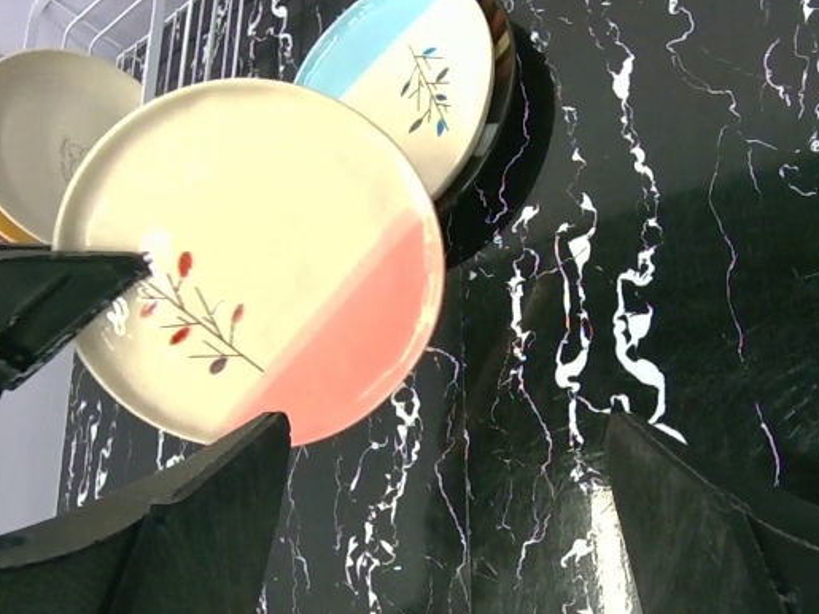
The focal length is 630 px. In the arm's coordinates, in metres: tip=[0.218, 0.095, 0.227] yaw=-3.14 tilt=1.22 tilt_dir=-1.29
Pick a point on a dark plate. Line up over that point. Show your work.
Dark plate: pixel (500, 78)
Going straight down, the gripper lands at: (703, 469)
Offset right in the picture: about -0.092 m
Offset up in the picture: about 0.252 m
Picture right, in the arm's axes = (cos(yaw), sin(yaw)) = (cos(-3.14), sin(-3.14)) = (-1.000, -0.002)
Picture up, in the arm's axes = (-sin(yaw), cos(yaw)) = (0.002, -1.000)
Move = offset right * picture right + offset up * picture up = -0.092 * (-1.000, -0.002) + 0.252 * (0.002, -1.000) = (0.093, -0.252) m
Goal = tip + move = (0.218, 0.095) + (0.093, -0.252) = (0.311, -0.157) m
Distance to move = sqrt(0.093^2 + (-0.252)^2) = 0.269 m
Lined up before the move (within 0.02 m)? 0.269 >= 0.02, so no
